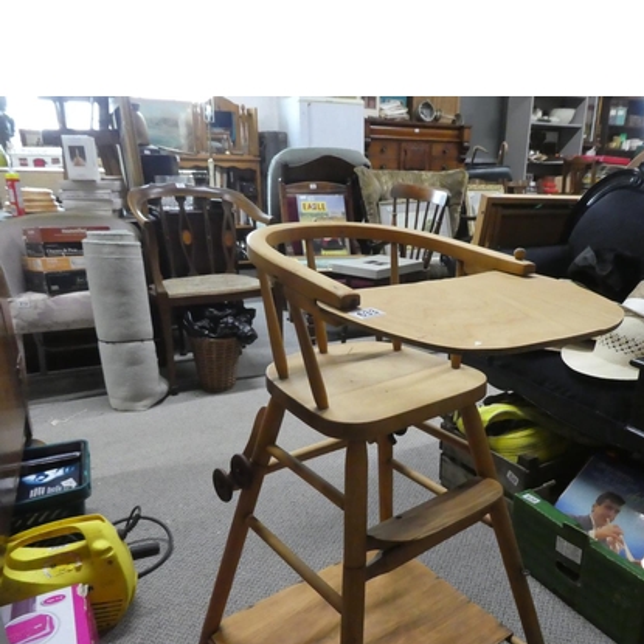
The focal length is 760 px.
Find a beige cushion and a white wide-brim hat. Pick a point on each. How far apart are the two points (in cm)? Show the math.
Beige cushion: pixel (388, 177), depth: about 347.3 cm
White wide-brim hat: pixel (635, 332), depth: about 176.7 cm
Gap in the image plane: about 100.6 cm
Depth gap = 347.3 - 176.7 = 170.6 cm
Distance = sqrt(gap in the image plane^2 + depth gap^2) = sqrt(100.6^2 + 170.6^2) = 198.1 cm
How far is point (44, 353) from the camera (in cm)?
289.6
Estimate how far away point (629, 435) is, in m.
1.632
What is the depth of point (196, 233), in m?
3.013
